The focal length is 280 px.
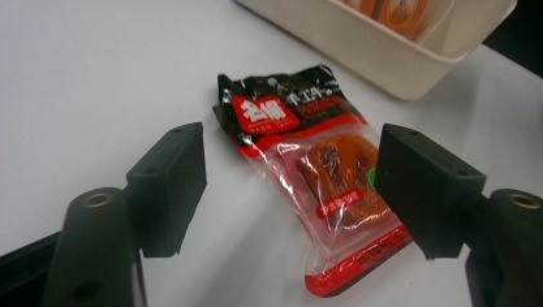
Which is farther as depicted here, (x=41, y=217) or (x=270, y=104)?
(x=270, y=104)

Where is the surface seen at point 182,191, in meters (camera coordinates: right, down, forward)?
(-0.027, 0.012, 0.085)

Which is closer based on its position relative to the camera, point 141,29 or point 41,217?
point 41,217

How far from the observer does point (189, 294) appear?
129 mm

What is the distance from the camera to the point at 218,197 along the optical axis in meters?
0.160

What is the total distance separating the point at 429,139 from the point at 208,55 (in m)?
0.185

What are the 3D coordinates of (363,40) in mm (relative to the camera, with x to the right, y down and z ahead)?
(75, -91, 227)

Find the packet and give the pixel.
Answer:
[310, 173]

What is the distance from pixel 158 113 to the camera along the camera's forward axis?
0.597 ft

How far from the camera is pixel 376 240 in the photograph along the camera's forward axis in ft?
0.495

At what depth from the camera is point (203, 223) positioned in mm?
150

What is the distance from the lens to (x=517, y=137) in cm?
27.6

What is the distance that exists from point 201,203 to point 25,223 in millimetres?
78

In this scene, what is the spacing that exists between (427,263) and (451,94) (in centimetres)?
19.7

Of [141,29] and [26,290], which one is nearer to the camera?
[26,290]

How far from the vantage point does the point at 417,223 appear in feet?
0.279

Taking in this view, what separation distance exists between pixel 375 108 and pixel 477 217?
0.183 m

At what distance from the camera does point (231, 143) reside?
18.3 cm
